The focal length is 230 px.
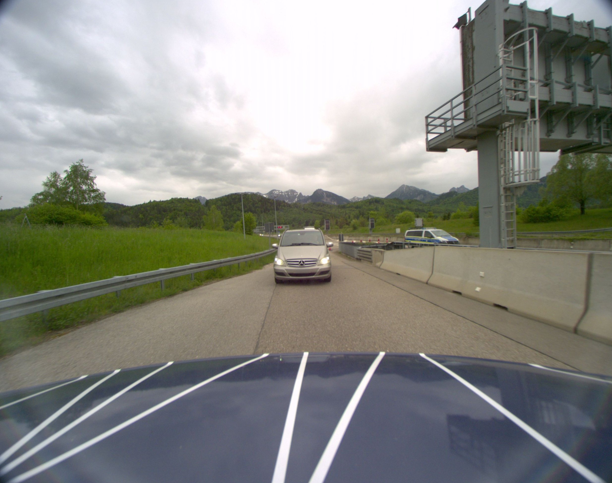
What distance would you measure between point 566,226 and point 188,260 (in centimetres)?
4881

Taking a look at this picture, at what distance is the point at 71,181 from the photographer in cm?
3080

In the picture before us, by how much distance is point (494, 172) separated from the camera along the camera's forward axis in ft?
24.0

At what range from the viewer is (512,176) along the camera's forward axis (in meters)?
6.77

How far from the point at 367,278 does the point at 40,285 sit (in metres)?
9.61

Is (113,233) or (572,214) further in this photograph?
(572,214)

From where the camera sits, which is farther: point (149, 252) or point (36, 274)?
point (149, 252)

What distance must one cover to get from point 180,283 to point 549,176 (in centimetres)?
5871

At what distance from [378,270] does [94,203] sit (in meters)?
41.1

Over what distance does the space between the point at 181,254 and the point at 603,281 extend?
1336 cm

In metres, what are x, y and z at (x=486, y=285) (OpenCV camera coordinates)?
(3.86, 0.94, 4.82)

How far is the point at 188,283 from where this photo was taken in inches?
315

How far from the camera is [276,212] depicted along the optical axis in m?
52.1

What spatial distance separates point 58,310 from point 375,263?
10563 mm

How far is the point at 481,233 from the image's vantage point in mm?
7815

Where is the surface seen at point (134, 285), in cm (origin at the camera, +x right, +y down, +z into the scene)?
(-413, 107, 547)

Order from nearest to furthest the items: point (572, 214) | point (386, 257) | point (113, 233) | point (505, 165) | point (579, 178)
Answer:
point (505, 165)
point (386, 257)
point (113, 233)
point (579, 178)
point (572, 214)

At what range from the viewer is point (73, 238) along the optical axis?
36.7ft

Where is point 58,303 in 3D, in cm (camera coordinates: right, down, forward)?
(-425, 107, 391)

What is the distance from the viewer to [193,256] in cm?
1196

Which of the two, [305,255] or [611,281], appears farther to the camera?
[305,255]

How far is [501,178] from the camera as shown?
716 centimetres

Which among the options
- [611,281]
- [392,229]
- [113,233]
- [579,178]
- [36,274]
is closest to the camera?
[611,281]
